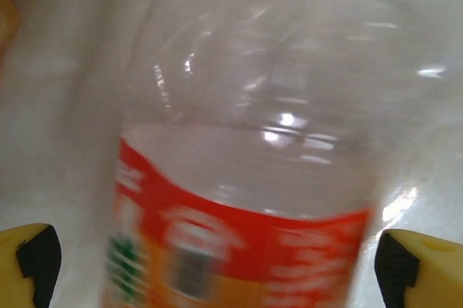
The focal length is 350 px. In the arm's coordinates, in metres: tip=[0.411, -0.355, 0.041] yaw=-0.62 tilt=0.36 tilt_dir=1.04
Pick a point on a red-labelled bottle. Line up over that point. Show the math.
Red-labelled bottle: pixel (247, 166)
Going straight down, the gripper lands at: (219, 214)
Error right in the image ≈ 0.009 m
Error up in the image ≈ 0.016 m
Image right, in the arm's axes = (cos(yaw), sin(yaw)) = (cos(-0.62), sin(-0.62)) = (0.814, -0.581)
Image up, in the arm's axes = (-sin(yaw), cos(yaw)) = (0.581, 0.814)
Move = error right × image right + error up × image up = 0.009 × (0.814, -0.581) + 0.016 × (0.581, 0.814) = (0.017, 0.008) m
New position = tip + move = (0.411, -0.355) + (0.017, 0.008) = (0.428, -0.347) m
Length of the move = √(0.017² + 0.008²) = 0.019 m
Lined up before the move (within 0.02 m)? 0.019 < 0.02, so yes
